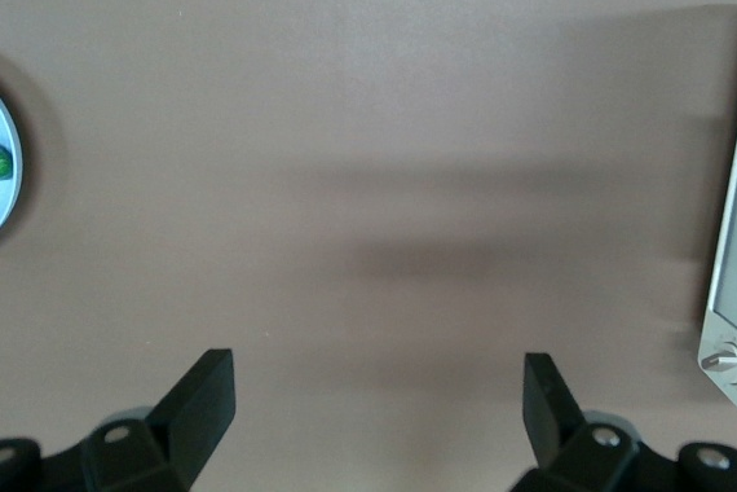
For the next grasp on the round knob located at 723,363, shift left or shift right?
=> Right.
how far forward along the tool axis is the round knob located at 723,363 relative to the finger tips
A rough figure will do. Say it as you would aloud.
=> Two hundred seventy-eight millimetres.
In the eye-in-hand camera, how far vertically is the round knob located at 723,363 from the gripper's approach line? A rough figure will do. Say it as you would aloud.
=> Down by one hundred forty-eight millimetres.
